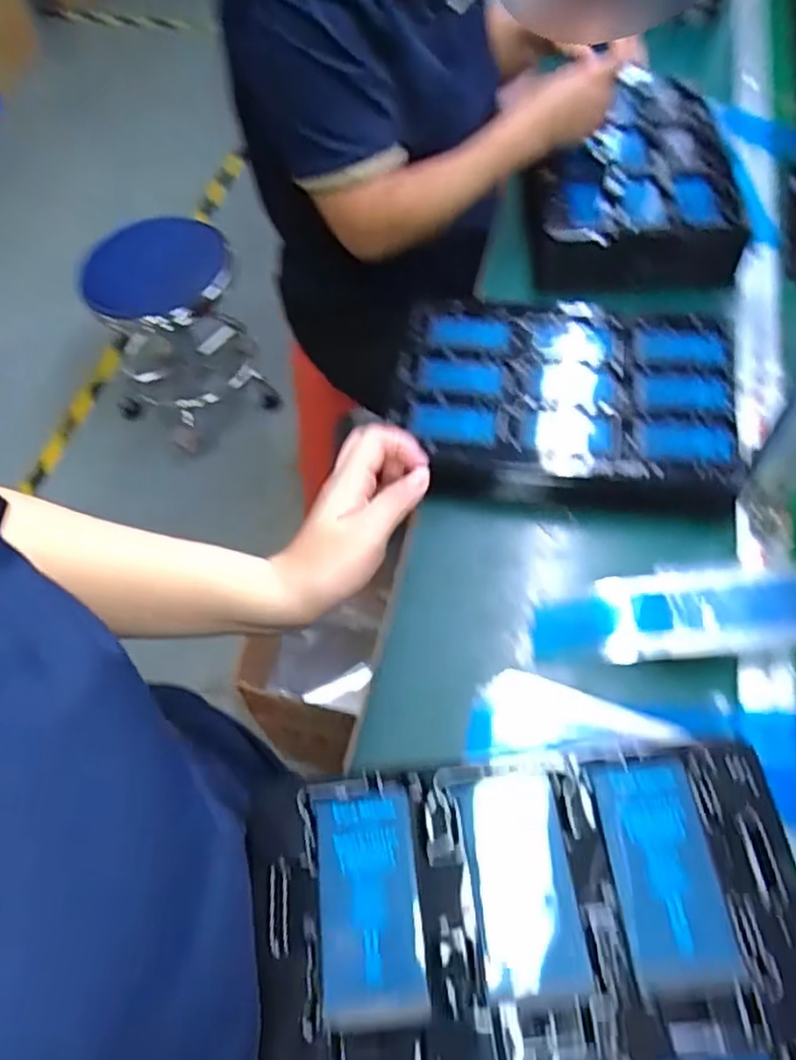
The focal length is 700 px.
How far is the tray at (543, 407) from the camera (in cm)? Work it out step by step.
Endpoints: (393, 391), (735, 415)
Actual size ≈ 34.8 cm
Apparent size = √((735 − 393)² + (415 − 391)²) = 343 px
Depth = focal length × actual size ÷ apparent size = 700 × 34.8 ÷ 343 = 71.0 cm
